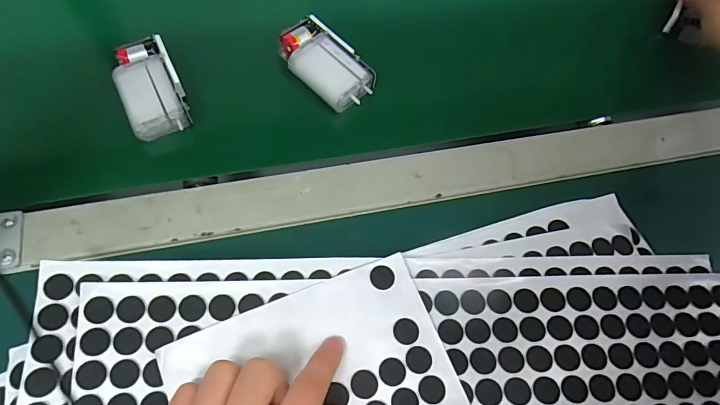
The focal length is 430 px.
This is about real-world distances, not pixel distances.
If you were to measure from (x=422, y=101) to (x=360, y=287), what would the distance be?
640mm

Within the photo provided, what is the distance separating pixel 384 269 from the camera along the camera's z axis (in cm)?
25.9

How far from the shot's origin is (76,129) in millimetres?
645

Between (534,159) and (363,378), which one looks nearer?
(363,378)

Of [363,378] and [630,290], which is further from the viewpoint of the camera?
[630,290]

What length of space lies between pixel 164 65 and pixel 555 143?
0.307 meters

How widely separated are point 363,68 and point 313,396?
238 millimetres

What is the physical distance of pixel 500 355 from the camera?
0.253m

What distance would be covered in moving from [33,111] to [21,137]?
0.135 feet

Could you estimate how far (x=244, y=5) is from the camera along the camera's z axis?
2.626ft

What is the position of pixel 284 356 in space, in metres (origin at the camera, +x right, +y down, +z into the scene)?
(-0.043, 0.087, 0.234)

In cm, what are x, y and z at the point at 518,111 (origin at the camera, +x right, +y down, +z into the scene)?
(26.3, -15.1, 74.8)

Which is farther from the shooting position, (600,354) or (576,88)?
(576,88)

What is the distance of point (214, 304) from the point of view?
23.7cm

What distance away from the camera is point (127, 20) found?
0.663 m

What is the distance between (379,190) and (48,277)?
0.703 feet

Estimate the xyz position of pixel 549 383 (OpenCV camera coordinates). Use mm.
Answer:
(107, 104, 250)

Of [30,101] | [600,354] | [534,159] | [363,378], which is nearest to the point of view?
[363,378]

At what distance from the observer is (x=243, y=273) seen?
0.250 m

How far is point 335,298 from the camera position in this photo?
0.810 ft

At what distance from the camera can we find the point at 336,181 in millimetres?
308

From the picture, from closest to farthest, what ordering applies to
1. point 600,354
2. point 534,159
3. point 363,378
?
point 363,378
point 600,354
point 534,159

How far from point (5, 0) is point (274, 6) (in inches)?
17.46
